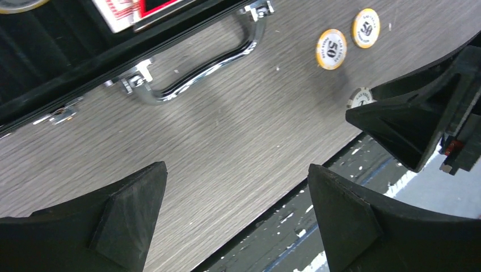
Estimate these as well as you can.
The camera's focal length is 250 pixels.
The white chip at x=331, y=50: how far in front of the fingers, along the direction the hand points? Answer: 147 mm.
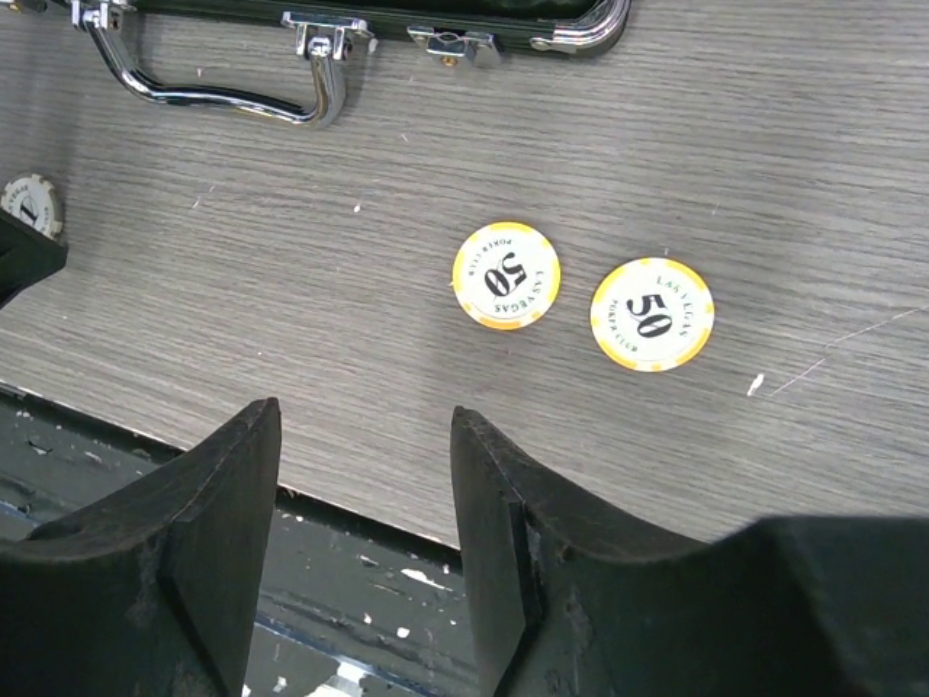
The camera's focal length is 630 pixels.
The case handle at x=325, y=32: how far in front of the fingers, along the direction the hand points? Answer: 138 mm.
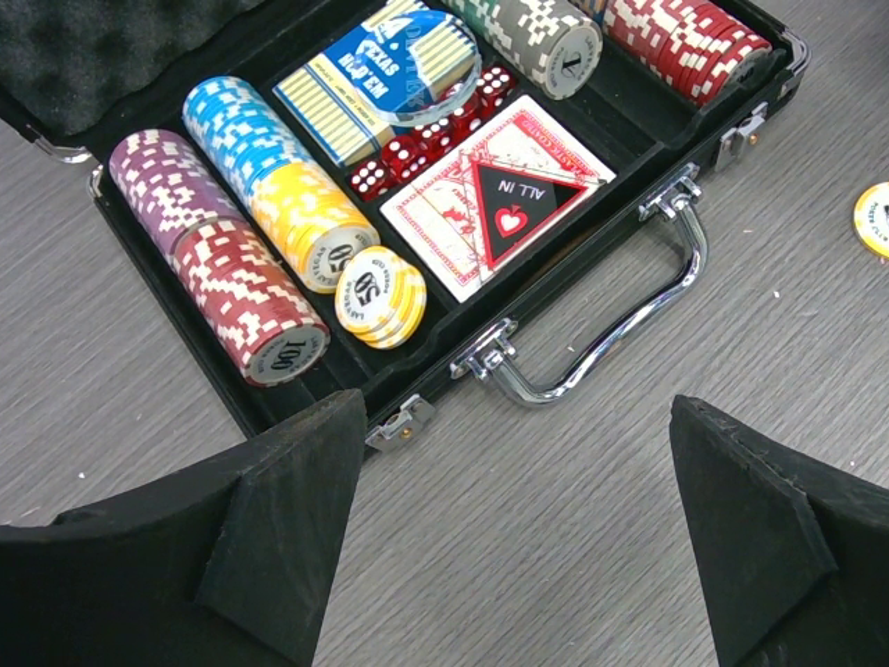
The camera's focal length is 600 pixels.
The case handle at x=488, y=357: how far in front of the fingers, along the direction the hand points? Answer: 67 mm.
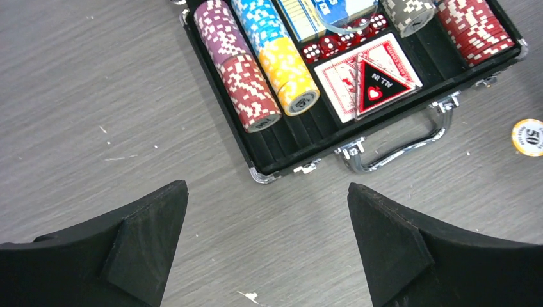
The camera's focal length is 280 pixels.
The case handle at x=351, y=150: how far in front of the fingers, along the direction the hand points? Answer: 90 mm.
